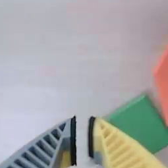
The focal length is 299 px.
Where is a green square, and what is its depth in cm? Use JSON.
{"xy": [141, 126], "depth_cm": 18.1}
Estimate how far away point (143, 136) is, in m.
0.182
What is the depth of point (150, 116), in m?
0.179
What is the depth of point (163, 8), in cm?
17.1
